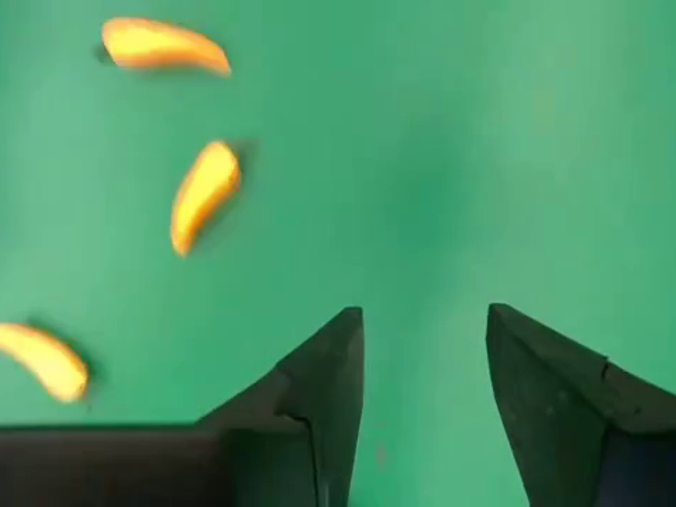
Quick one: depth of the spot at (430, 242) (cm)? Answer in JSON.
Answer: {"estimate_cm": 21.8}
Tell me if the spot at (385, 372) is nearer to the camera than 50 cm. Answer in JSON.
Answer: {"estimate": true}
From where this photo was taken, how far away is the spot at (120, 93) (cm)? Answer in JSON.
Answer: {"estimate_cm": 23.1}
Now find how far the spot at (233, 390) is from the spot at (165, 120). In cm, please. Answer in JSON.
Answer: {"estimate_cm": 14.3}
